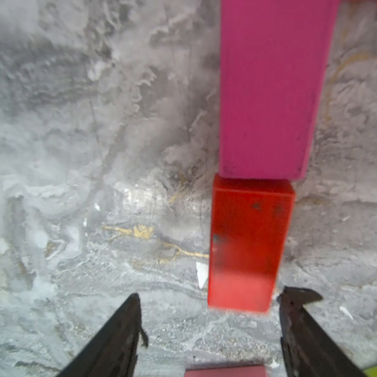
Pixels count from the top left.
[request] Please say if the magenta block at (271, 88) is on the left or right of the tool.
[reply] right
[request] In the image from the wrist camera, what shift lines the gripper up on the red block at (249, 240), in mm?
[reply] right by 14 mm; up by 34 mm
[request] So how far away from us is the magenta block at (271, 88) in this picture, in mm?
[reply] 58 mm
